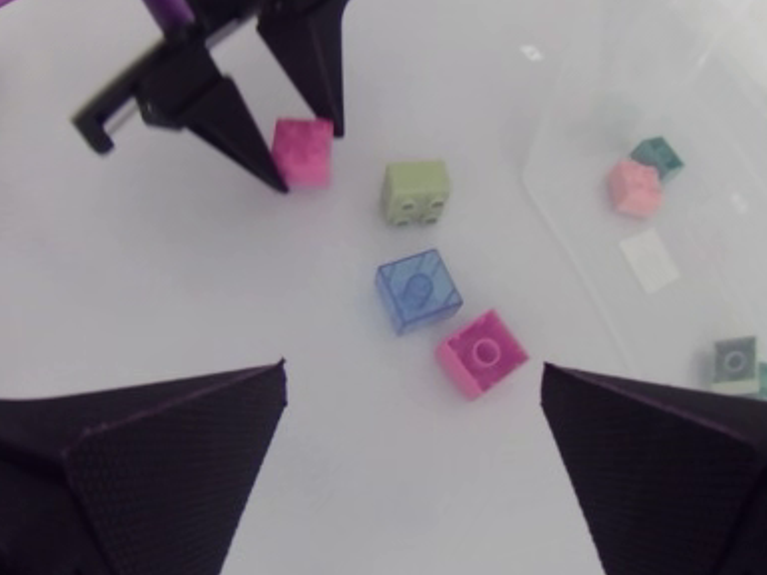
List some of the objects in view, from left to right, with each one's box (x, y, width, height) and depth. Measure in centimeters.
blue translucent block: [376, 250, 87, 85]; 21.6 cm
light green block: [382, 160, 69, 66]; 22.9 cm
grey green block: [631, 138, 52, 46]; 29.8 cm
grey green block: [711, 337, 50, 58]; 23.0 cm

